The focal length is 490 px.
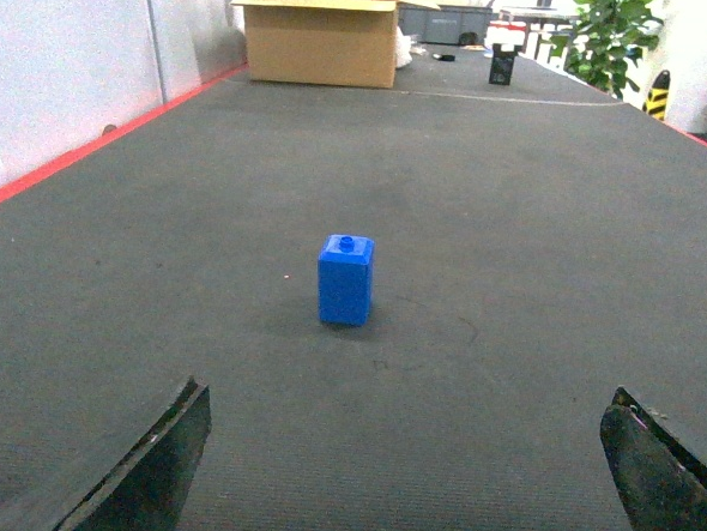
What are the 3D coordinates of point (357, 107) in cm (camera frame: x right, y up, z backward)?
(1.1, 41.7, -127.7)

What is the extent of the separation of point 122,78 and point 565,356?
3.453 feet

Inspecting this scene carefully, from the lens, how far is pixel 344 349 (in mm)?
425

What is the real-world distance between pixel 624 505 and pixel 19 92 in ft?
3.106

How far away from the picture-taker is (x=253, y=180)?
78.7 centimetres

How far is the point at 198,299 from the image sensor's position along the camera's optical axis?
490 millimetres

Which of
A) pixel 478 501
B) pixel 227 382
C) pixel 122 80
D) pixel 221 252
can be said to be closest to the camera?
pixel 478 501

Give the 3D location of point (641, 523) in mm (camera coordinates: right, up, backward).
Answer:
(53, -47, -86)

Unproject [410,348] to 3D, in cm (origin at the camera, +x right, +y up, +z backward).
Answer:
(5.0, -7.4, -42.8)

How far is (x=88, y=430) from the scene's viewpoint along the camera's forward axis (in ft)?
1.139

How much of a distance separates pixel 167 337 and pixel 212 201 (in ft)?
1.034

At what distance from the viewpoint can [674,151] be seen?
1020 millimetres

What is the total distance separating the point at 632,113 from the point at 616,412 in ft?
5.015

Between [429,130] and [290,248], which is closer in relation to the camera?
[290,248]

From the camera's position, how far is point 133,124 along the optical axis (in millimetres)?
1071

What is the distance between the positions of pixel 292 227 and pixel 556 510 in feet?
1.472

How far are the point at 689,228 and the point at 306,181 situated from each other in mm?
577

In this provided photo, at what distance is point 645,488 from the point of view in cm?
8.5

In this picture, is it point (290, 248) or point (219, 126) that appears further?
point (219, 126)

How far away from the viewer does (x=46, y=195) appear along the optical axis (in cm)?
70.8

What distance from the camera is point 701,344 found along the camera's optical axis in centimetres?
44.4

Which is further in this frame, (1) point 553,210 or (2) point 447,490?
(1) point 553,210

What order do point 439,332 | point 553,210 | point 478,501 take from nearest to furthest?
point 478,501
point 439,332
point 553,210
